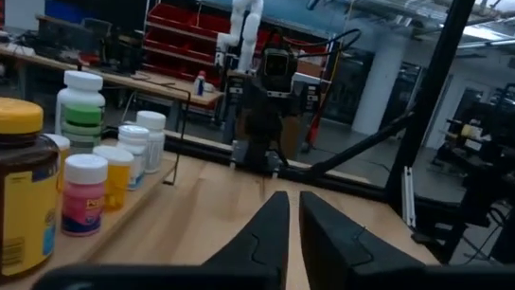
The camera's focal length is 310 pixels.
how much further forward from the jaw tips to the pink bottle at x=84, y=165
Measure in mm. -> About 177 millimetres.
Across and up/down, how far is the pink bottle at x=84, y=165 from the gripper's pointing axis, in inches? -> Move the gripper 7 inches to the left and 2 inches down.
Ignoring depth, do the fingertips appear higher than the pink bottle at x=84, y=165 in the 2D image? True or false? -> False.
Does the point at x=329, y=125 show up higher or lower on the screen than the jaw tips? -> In the image, the point at x=329, y=125 appears higher than the jaw tips.
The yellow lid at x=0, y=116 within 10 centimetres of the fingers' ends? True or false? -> false
